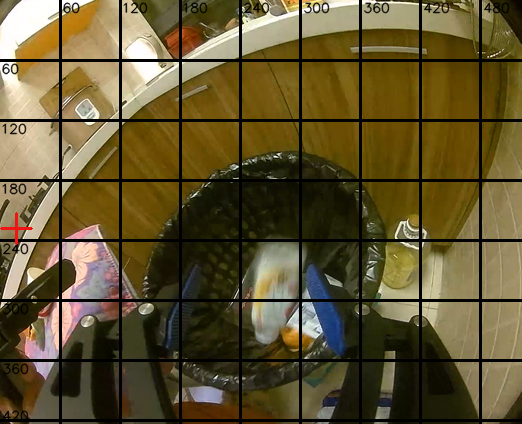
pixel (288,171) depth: 25 centimetres
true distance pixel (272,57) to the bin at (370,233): 38 centimetres
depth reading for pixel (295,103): 43 centimetres
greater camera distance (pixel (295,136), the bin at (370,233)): Pixel (295,136)
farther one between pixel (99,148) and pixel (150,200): Pixel (150,200)
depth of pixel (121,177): 61 centimetres
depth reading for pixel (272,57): 34 centimetres
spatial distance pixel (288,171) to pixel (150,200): 65 centimetres
